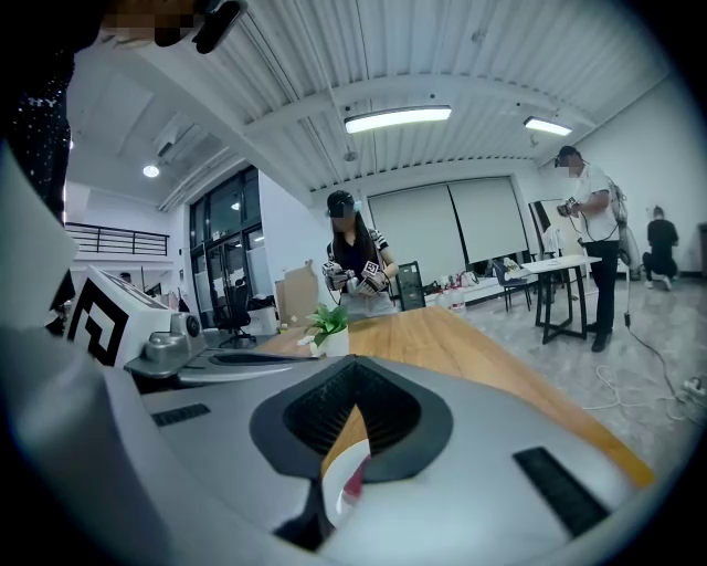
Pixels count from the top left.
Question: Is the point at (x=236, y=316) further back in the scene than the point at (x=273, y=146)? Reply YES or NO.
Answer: YES

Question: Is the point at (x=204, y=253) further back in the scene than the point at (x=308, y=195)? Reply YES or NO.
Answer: YES

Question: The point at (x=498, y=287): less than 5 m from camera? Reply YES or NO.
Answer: YES

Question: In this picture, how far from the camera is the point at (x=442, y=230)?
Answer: Around 3.22 m.

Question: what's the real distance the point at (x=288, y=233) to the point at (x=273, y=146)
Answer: It comes to 1.99 m.

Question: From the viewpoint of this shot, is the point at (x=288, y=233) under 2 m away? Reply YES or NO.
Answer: NO

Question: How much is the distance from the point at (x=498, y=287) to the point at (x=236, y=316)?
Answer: Around 5.06 m, point to point.

